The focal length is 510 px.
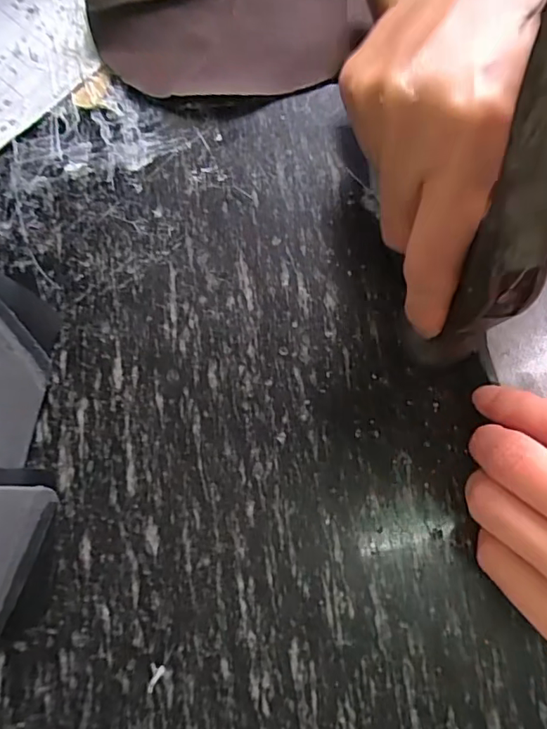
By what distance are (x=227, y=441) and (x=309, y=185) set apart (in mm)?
127

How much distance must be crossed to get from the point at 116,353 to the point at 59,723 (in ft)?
0.472

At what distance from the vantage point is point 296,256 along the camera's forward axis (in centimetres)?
23.9

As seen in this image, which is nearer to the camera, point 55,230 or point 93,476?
point 93,476

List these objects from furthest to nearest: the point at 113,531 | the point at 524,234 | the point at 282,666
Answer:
the point at 113,531
the point at 282,666
the point at 524,234

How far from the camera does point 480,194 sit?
0.451 feet

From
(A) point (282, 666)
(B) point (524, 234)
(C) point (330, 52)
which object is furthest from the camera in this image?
(C) point (330, 52)

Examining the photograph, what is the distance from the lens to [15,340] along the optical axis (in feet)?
0.792

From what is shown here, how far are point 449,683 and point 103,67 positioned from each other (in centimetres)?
32.8

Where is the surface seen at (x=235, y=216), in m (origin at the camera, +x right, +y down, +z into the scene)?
(-0.016, -0.072, 0.248)

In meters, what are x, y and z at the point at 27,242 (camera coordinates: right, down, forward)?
(-0.116, -0.060, 0.261)

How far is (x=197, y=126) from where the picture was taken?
262mm

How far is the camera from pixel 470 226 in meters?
0.142

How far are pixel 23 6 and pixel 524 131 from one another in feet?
0.992

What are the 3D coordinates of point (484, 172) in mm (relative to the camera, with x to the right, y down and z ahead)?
(59, -54, 135)

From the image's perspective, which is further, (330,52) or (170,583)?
(330,52)

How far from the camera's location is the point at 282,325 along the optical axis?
232 millimetres

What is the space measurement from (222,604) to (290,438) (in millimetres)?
69

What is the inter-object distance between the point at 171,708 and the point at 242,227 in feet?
0.659

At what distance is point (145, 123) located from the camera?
10.52 inches

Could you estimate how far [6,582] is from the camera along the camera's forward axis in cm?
21.7

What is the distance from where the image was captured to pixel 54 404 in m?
0.241

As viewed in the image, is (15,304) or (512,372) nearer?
(512,372)
